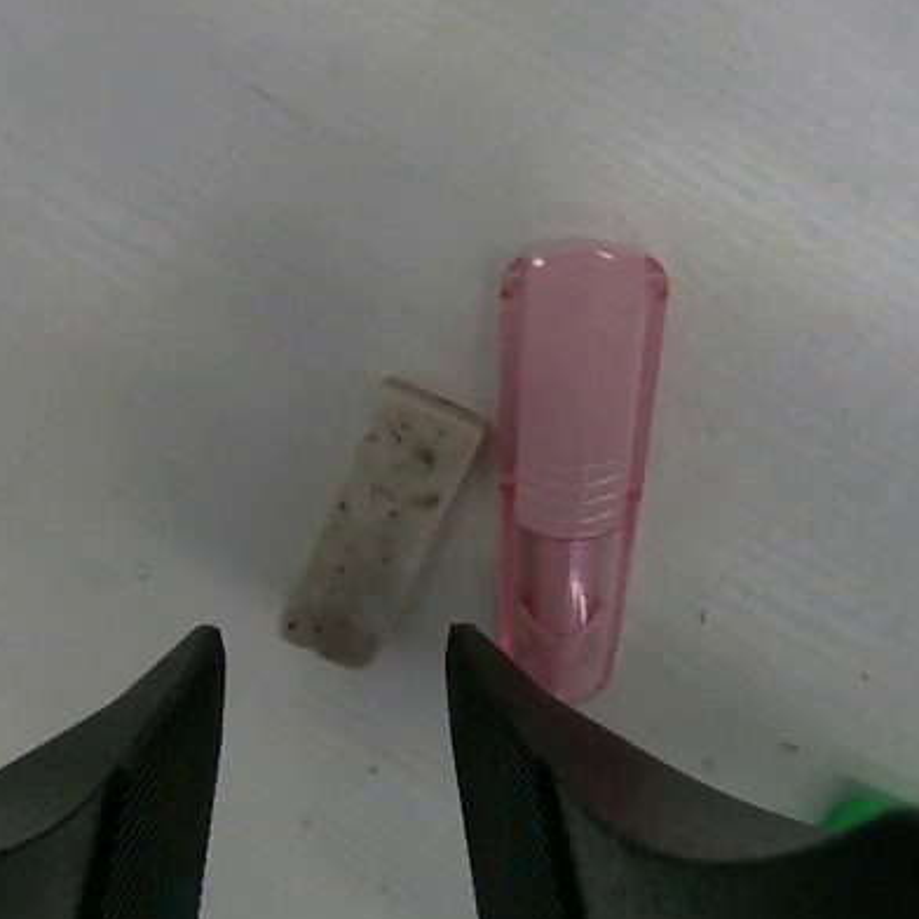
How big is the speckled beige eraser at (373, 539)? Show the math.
Actual size: about 5.5 cm
Opposite edges: (320, 656), (438, 397)
Size in the image = sqrt((438 - 320)^2 + (656 - 397)^2) = 285 px
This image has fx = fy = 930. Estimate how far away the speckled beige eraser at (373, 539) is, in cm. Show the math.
Depth = focal length * actual size / size in the image = 930 * 5.5 / 285 = 17.9 cm
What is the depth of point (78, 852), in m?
0.073
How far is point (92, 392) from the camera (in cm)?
18.1
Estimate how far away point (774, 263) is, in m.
0.151
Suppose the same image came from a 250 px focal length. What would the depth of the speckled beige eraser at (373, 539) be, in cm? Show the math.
Depth = focal length * actual size / size in the image = 250 * 5.5 / 285 = 4.8 cm
